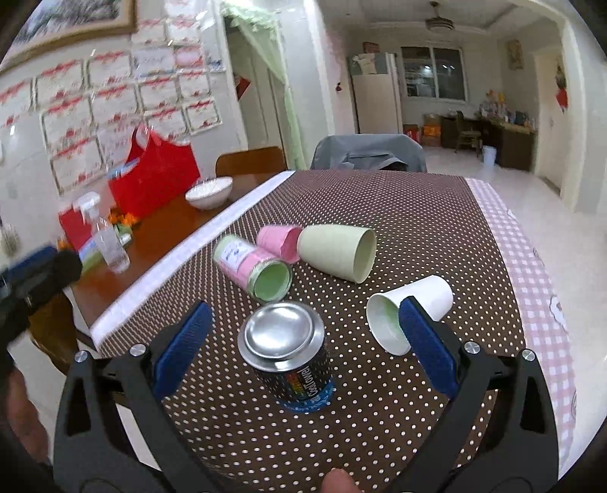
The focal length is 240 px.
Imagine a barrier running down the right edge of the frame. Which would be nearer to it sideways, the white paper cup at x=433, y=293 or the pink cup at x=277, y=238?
The white paper cup.
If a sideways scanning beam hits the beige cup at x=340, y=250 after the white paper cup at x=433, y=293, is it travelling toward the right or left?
Left.
